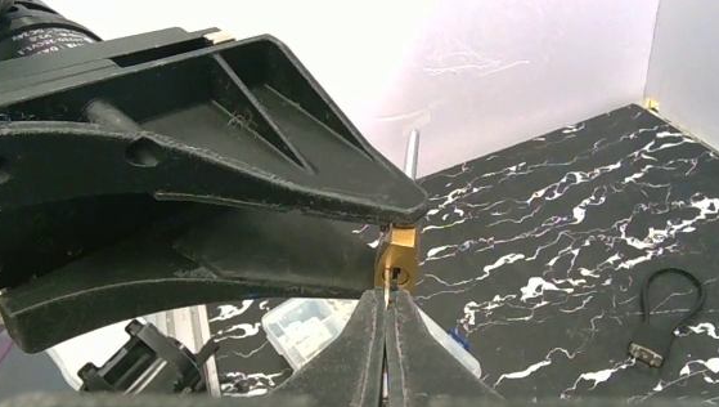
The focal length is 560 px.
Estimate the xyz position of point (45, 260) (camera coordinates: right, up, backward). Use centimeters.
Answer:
(-9.3, -1.7, -17.1)

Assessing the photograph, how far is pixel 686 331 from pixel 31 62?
58.3 cm

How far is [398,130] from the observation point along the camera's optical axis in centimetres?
79.8

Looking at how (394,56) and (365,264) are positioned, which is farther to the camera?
(394,56)

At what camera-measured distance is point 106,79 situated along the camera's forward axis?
0.153 metres

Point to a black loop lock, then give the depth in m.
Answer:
(661, 312), 0.553 m

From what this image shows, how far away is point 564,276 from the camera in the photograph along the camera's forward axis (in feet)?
2.020

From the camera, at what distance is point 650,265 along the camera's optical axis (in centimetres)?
60.4

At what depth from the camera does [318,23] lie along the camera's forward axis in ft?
2.244

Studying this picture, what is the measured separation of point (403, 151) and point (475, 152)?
10.9 cm

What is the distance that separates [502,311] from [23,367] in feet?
1.799

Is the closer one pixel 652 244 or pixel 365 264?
pixel 365 264

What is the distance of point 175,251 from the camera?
0.603ft

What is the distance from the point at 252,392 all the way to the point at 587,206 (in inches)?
18.15

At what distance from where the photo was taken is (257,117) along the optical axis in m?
0.171

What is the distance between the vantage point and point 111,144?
14.3 centimetres

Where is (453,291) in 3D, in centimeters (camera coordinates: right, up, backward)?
(10.7, -10.0, -62.7)

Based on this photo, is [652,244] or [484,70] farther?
[484,70]
